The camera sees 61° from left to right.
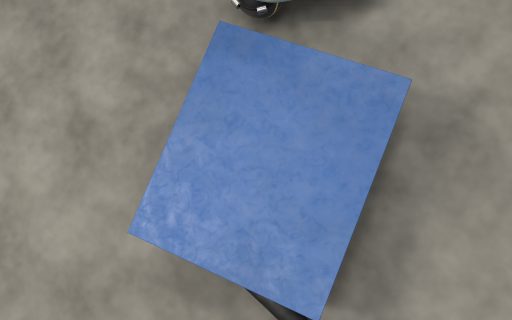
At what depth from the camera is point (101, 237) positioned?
5.328ft

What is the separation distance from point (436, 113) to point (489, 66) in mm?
232

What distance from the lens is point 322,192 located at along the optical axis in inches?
46.90

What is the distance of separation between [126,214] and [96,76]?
0.575m

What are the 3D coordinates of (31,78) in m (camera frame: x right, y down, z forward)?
(-0.931, -0.338, 1.813)

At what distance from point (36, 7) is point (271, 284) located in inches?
61.32

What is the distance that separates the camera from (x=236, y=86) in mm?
1297

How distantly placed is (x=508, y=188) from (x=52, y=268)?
161.4cm

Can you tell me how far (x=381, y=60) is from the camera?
1528 mm

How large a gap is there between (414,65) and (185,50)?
0.845 metres

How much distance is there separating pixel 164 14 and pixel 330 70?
82.3 centimetres

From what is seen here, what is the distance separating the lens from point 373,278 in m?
1.408

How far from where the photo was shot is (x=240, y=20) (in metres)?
1.666

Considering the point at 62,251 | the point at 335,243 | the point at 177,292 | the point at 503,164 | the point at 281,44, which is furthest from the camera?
the point at 62,251

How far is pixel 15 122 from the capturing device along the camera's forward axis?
5.874 feet

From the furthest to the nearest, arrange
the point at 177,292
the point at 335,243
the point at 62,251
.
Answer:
the point at 62,251 → the point at 177,292 → the point at 335,243

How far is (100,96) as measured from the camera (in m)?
1.731

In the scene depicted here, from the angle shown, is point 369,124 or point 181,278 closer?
point 369,124

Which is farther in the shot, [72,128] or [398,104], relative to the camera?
[72,128]

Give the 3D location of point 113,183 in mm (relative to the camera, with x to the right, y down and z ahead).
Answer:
(-539, 89, 1653)

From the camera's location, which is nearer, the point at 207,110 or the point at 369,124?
the point at 369,124

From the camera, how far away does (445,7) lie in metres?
1.516

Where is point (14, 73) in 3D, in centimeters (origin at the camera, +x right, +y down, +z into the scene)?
(-101.4, -36.3, 183.4)
